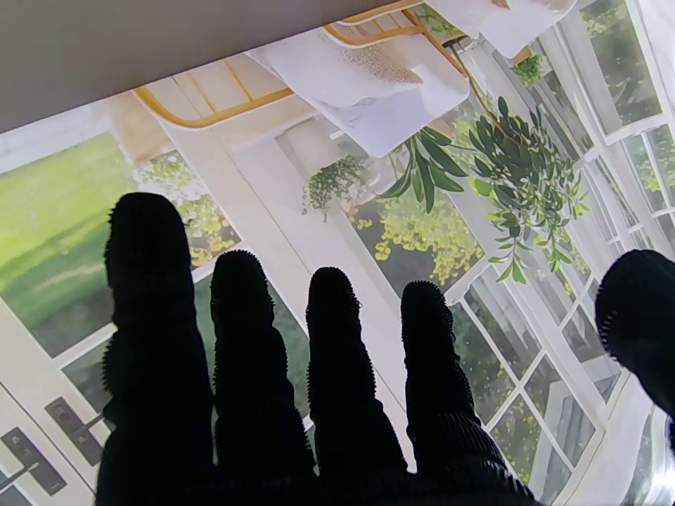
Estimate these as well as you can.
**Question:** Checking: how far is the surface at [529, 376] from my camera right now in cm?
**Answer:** Close to 58.6 cm.

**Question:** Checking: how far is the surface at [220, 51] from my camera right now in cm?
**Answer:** Close to 46.5 cm.

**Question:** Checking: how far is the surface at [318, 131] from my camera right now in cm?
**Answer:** Close to 52.7 cm.

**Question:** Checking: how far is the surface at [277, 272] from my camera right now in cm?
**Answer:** Close to 47.2 cm.

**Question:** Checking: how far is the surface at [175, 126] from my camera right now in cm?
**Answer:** Close to 44.7 cm.

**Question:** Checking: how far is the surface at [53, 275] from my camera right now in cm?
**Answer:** Close to 37.4 cm.

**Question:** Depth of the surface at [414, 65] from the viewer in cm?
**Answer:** Its depth is about 62.9 cm.

